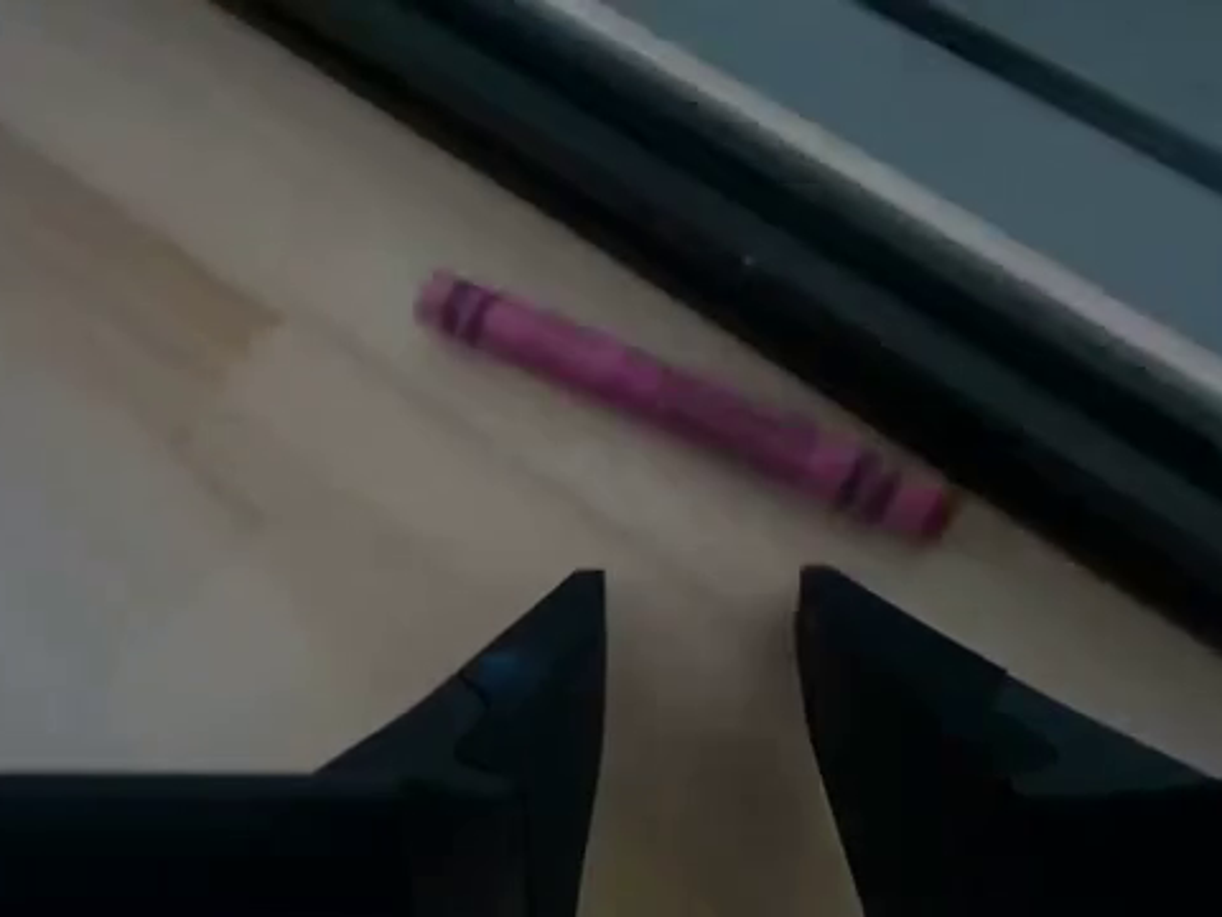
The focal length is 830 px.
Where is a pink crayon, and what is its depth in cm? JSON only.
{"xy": [683, 406], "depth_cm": 12.4}
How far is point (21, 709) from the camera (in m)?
0.111
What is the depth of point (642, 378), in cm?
12.5
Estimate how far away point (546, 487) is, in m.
0.123
